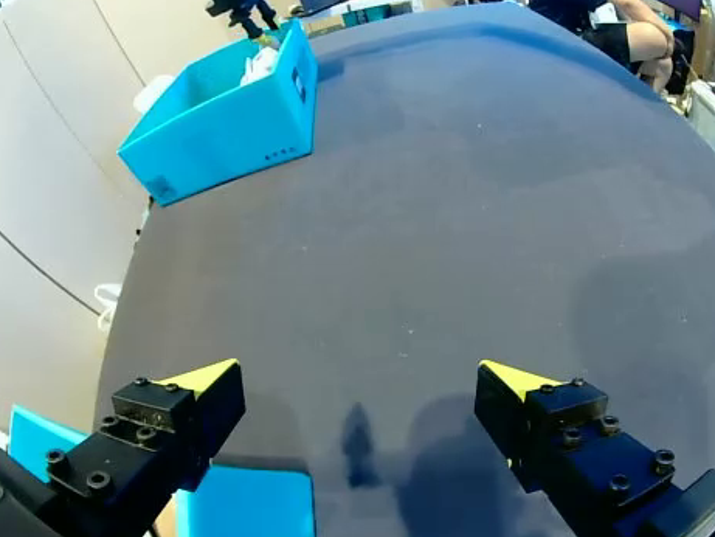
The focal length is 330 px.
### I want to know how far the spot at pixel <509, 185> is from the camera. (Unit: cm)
33.2 centimetres

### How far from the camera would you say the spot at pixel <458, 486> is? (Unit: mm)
198 millimetres

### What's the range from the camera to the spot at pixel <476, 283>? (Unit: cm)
28.5 centimetres

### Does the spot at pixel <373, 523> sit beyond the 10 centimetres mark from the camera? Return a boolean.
True

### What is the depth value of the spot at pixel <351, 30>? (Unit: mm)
798 millimetres

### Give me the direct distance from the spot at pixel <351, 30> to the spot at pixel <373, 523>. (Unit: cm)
109.1 centimetres

